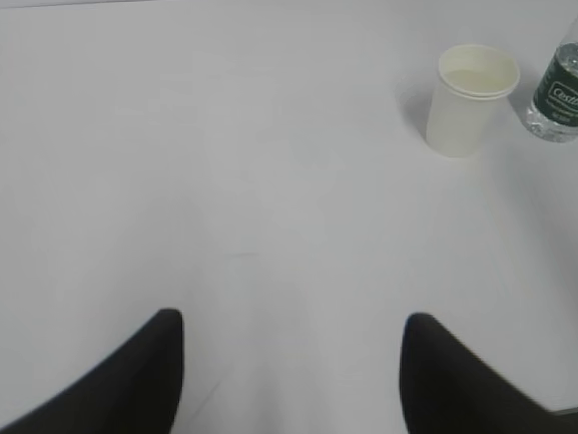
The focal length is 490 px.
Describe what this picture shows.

A white tabletop with a white cup and a partly visible clear bottle with a green label near the upper right, and two dark gripper fingers at the bottom edge.

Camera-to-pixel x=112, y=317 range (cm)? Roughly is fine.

About 38cm

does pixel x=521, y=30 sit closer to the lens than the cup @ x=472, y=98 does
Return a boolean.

False

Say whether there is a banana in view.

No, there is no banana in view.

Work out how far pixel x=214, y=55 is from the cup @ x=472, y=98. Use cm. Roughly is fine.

About 31cm

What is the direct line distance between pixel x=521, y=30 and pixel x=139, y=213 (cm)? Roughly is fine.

About 52cm

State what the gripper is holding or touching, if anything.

Nothing; the gripper is empty.

